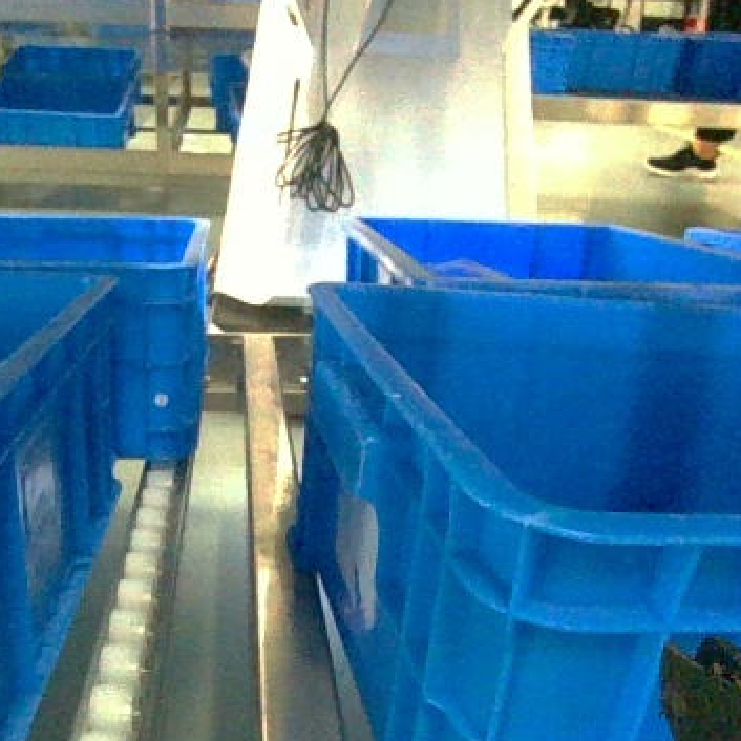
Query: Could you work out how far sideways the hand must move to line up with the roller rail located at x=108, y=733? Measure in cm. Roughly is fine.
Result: Left by 8 cm.
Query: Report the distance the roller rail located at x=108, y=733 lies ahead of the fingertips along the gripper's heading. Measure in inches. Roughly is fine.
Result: 9 in.
